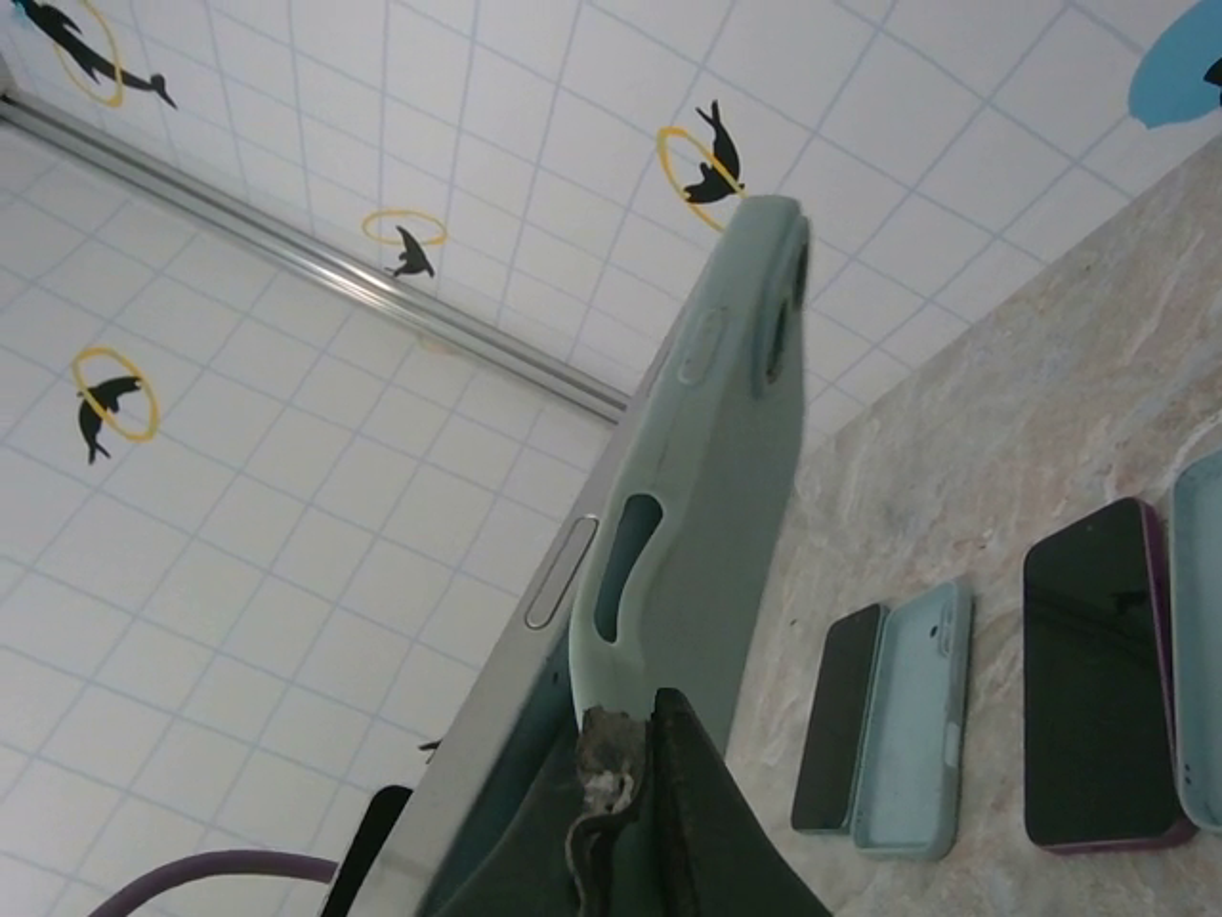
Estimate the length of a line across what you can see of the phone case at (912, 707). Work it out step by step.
Actual size: about 15.2 cm
Opposite edges: (902, 856), (921, 597)
Size in the image = sqrt((921 - 902)^2 + (856 - 597)^2) = 260 px
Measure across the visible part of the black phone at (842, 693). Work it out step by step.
Actual size: about 14.3 cm
Opposite edges: (817, 832), (858, 613)
Size in the image = sqrt((858 - 817)^2 + (832 - 613)^2) = 223 px
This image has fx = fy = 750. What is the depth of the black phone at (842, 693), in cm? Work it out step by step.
Depth = focal length * actual size / size in the image = 750 * 14.3 / 223 = 48.1 cm
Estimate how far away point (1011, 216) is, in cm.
51.5
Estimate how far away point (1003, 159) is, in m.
0.485
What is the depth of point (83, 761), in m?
0.614
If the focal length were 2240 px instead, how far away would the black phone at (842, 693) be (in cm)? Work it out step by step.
Depth = focal length * actual size / size in the image = 2240 * 14.3 / 223 = 143.6 cm
